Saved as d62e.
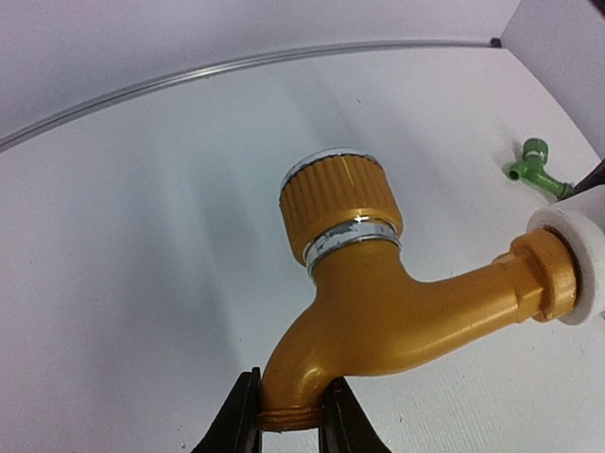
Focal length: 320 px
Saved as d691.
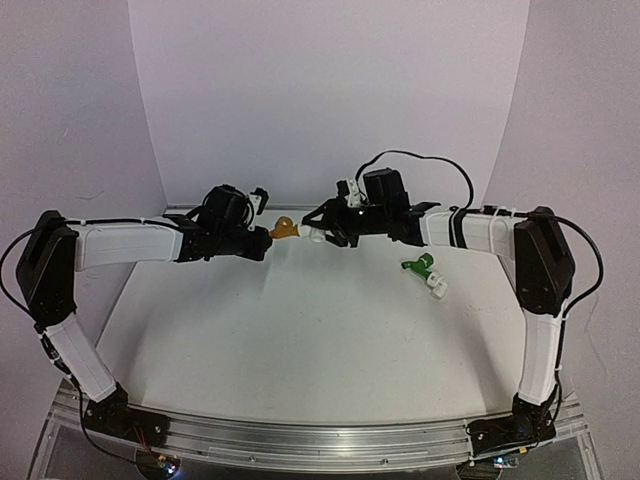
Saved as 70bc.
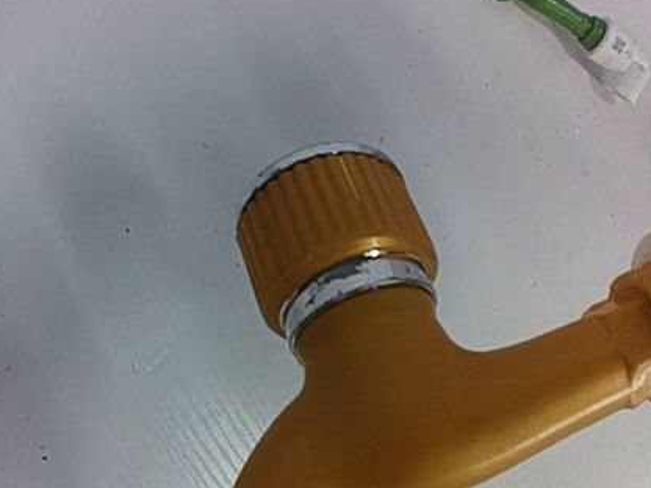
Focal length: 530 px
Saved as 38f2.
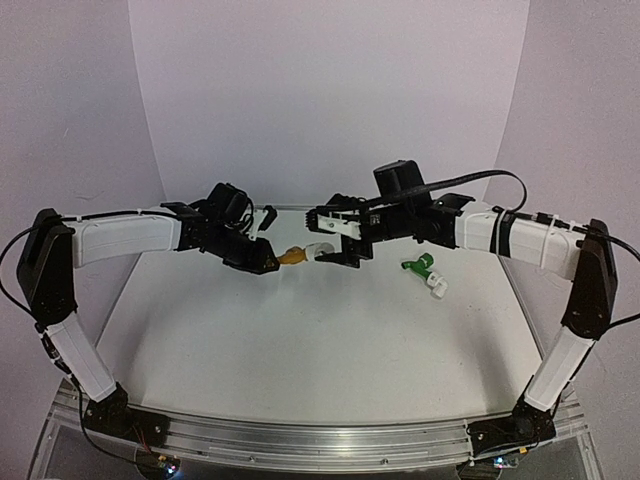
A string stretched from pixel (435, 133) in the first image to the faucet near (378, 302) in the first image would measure 35.1 cm.
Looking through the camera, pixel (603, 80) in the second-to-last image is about 38.3 cm away.
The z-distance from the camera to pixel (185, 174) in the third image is 23.6 cm.
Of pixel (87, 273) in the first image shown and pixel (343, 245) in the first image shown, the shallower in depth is pixel (343, 245) in the first image shown.
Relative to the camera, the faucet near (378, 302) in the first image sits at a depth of 7.6 cm.
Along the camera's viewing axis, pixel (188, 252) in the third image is 22.9 cm out.
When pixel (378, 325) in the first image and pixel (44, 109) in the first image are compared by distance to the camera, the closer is pixel (378, 325) in the first image.
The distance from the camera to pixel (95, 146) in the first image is 30.5 cm.
